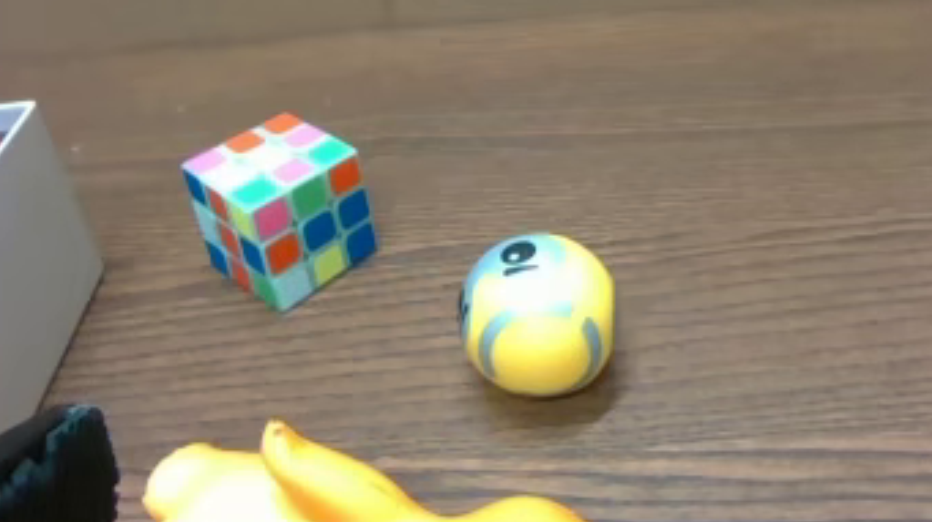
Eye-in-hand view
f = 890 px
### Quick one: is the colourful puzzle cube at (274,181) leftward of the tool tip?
Yes

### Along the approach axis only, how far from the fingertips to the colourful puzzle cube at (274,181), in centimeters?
25.3 cm

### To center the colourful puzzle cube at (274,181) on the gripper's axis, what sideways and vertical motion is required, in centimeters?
10.3 cm to the left; 10.0 cm down

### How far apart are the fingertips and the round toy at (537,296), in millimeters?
208 mm

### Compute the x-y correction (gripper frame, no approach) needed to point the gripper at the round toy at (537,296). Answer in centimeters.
0.5 cm to the right; 10.5 cm down

